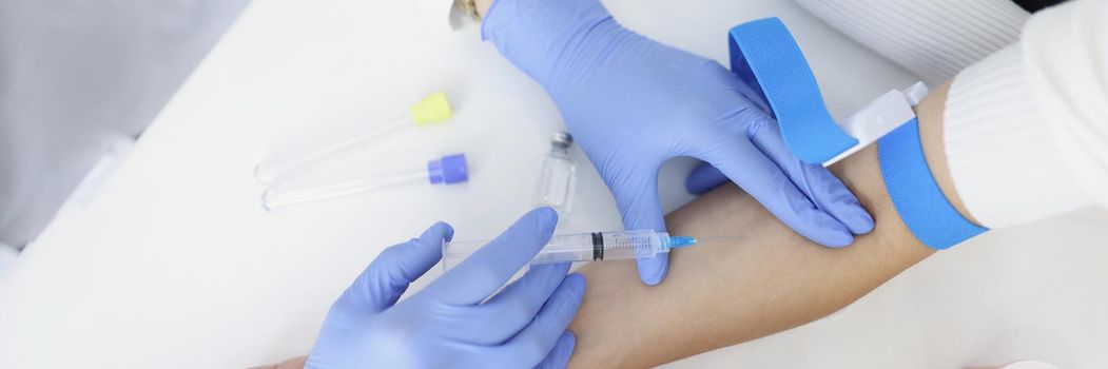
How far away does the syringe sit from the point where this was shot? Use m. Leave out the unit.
0.375
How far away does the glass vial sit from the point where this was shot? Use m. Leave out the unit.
0.408
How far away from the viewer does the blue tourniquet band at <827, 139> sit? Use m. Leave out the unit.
0.344
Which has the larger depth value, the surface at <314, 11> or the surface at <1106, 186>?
surface at <314, 11>
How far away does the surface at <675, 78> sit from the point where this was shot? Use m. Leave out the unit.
0.398
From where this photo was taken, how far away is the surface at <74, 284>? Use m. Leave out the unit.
0.385
